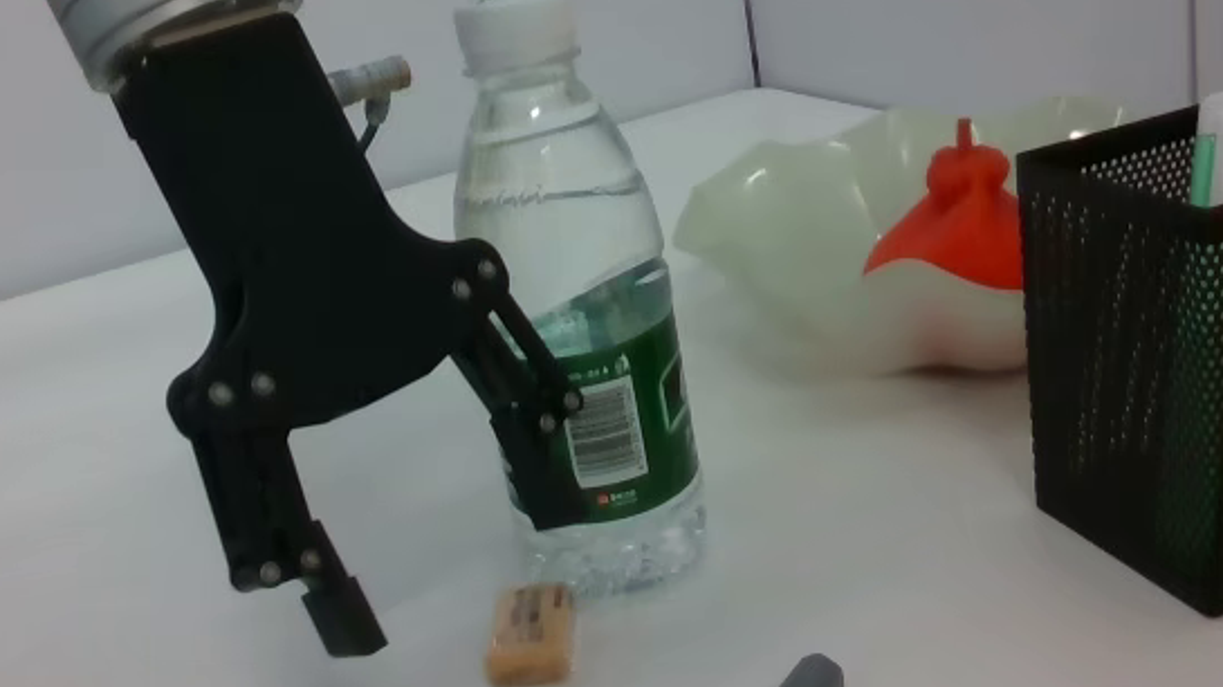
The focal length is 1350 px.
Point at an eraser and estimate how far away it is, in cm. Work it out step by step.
Location: (530, 636)
Endpoints: (492, 636), (573, 636)
Size in pixels = 573 - 492 = 81 px
True size: about 2.2 cm
Distance = focal length * true size / size in pixels = 1350 * 2.2 / 81 = 36.7 cm
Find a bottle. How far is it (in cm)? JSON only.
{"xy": [577, 382], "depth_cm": 37.9}
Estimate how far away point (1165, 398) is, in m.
0.336
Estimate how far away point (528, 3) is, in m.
0.360
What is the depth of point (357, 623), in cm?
33.6
